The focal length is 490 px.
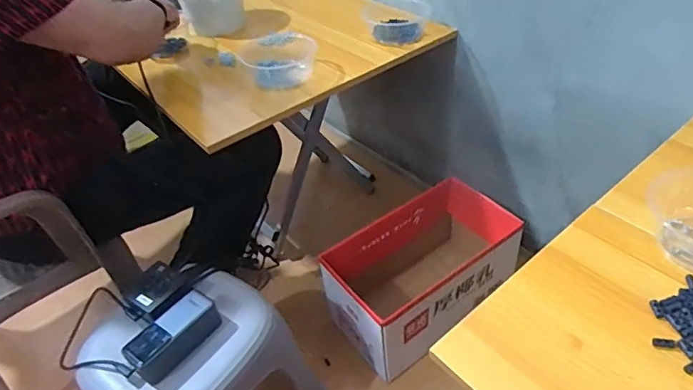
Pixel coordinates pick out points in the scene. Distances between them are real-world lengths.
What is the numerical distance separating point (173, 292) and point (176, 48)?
0.614 meters

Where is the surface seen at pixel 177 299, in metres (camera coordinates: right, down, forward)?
(-0.243, 0.152, 0.729)

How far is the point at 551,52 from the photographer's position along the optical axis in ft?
2.802

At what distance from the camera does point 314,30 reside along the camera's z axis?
3.930 ft

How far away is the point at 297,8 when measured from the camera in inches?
49.34

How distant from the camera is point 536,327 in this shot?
474mm

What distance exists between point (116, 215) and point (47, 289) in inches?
6.10

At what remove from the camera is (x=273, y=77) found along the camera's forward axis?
3.014 feet

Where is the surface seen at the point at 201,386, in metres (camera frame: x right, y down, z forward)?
(-0.194, 0.259, 0.679)

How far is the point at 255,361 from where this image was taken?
0.714m

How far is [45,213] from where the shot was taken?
0.789 meters

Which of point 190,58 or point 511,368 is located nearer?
point 511,368

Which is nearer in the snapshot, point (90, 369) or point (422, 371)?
point (90, 369)

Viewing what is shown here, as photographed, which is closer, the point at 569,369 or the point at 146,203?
the point at 569,369

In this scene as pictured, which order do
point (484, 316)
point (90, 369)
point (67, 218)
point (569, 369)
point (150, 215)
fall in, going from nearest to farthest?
point (569, 369) < point (484, 316) < point (90, 369) < point (67, 218) < point (150, 215)

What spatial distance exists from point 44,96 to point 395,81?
793 mm

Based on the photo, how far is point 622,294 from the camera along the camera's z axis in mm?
484

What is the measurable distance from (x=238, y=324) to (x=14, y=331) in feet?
2.164

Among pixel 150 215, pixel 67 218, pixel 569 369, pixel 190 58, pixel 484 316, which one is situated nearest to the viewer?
pixel 569 369

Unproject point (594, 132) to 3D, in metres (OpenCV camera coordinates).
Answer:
(0.445, -0.113, 0.849)

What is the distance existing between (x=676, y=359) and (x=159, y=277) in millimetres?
674

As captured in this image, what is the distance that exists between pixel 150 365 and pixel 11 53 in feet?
1.567

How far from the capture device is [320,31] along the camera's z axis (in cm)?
118.7
